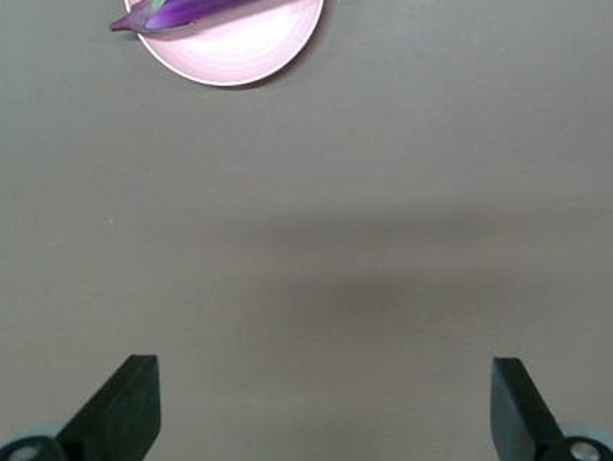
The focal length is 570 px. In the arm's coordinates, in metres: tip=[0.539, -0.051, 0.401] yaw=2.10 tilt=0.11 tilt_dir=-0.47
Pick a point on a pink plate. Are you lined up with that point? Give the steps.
Pink plate: at (237, 47)
Going straight down, the gripper lands at: (389, 159)
Error right in the picture ≈ -0.149 m
Error up in the picture ≈ 0.114 m
Picture right, in the arm's axes = (cos(yaw), sin(yaw)) = (cos(2.10), sin(2.10)) = (-0.505, 0.863)
Picture up, in the arm's axes = (-sin(yaw), cos(yaw)) = (-0.863, -0.505)
Move = error right × picture right + error up × picture up = -0.149 × (-0.505, 0.863) + 0.114 × (-0.863, -0.505) = (-0.023, -0.186) m
New position = tip + move = (0.539, -0.051) + (-0.023, -0.186) = (0.516, -0.237) m
Distance to move = √((-0.023)² + (-0.186)²) = 0.187 m
Lined up (within 0.02 m)? 0.187 ≥ 0.02, so no
